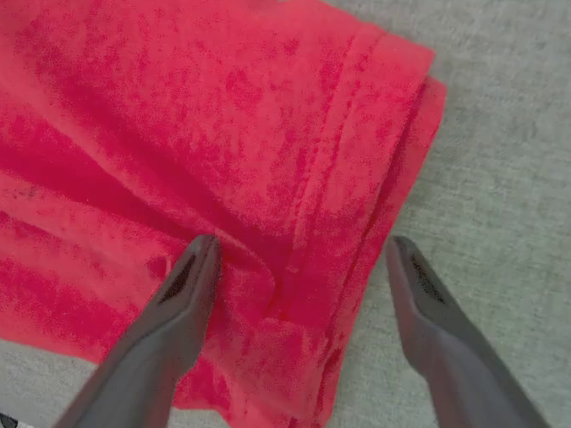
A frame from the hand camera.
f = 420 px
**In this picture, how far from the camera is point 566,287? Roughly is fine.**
10 centimeters

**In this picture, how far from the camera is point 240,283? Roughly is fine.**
11 centimeters

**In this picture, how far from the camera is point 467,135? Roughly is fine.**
10 centimeters

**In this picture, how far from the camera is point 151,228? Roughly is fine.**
11 centimeters

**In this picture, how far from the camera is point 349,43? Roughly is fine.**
9 centimeters

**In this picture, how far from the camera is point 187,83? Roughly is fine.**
11 centimeters

